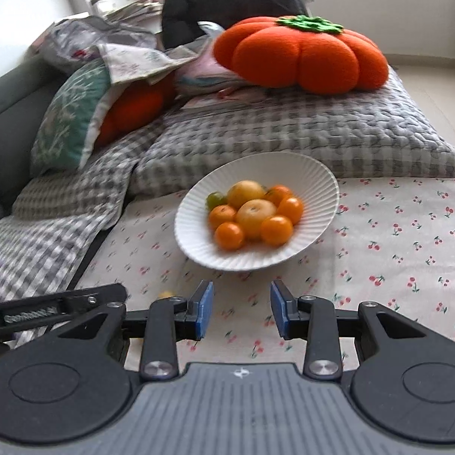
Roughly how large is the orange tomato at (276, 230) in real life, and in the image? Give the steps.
True span ≈ 3.5 cm
Opposite edges: (261, 230), (293, 230)
Apparent span = 293 - 261 = 32 px
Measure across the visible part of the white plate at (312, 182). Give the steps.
True span ≈ 20.9 cm
Opposite edges: (176, 238), (337, 185)
Apparent span = √((337 - 176)² + (238 - 185)²) = 169 px
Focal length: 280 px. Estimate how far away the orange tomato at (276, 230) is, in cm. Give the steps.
Distance = focal length · true span / apparent span = 280 · 3.5 / 32 = 30.6 cm
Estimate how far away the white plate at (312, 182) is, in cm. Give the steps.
Distance = focal length · true span / apparent span = 280 · 20.9 / 169 = 34.6 cm
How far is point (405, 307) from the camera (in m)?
0.237
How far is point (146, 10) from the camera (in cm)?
104.9
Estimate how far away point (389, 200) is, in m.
0.334
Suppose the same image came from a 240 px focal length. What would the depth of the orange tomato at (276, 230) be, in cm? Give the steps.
Distance = focal length · true span / apparent span = 240 · 3.5 / 32 = 26.2 cm
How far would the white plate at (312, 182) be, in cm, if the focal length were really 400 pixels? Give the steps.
Distance = focal length · true span / apparent span = 400 · 20.9 / 169 = 49.5 cm
